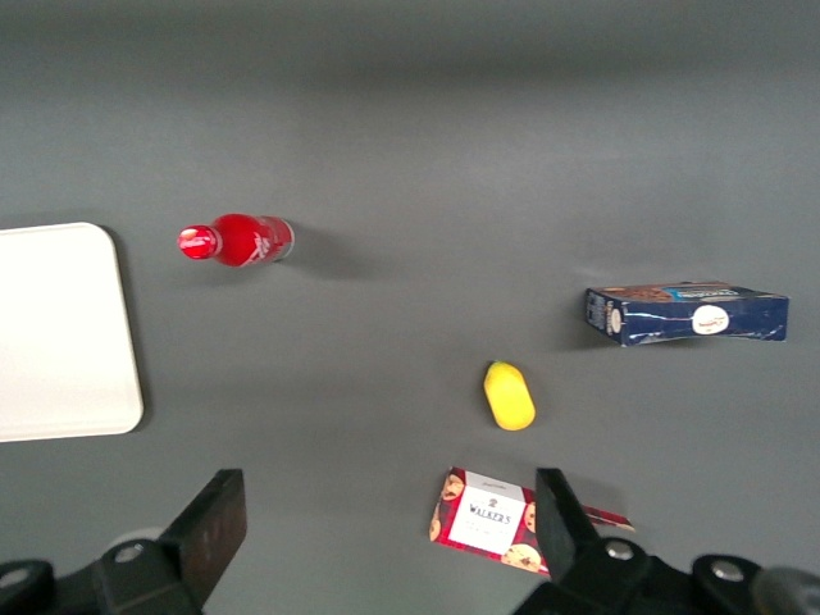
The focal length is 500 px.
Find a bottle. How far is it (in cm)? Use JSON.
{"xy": [237, 238], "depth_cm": 42.8}
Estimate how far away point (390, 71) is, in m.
0.56
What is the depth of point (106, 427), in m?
0.63
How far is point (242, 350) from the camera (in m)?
0.61
